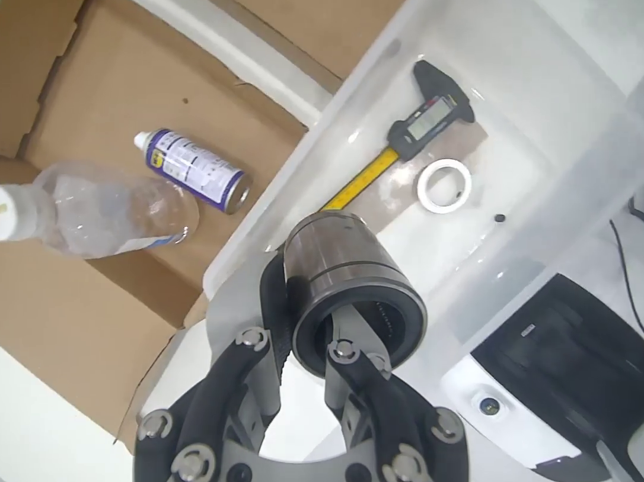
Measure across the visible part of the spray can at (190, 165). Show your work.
Real span: about 4.2 cm
Endpoints: (179, 186), (202, 147)
Apparent span = sqrt((202 - 179)^2 + (186 - 147)^2) = 45 px
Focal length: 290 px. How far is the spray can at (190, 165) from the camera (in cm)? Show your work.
Distance = focal length * real span / apparent span = 290 * 4.2 / 45 = 27.1 cm
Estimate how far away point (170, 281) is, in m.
0.32
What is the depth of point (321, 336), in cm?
11.9
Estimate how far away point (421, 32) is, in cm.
24.5
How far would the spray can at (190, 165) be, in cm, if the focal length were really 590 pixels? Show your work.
Distance = focal length * real span / apparent span = 590 * 4.2 / 45 = 55.1 cm
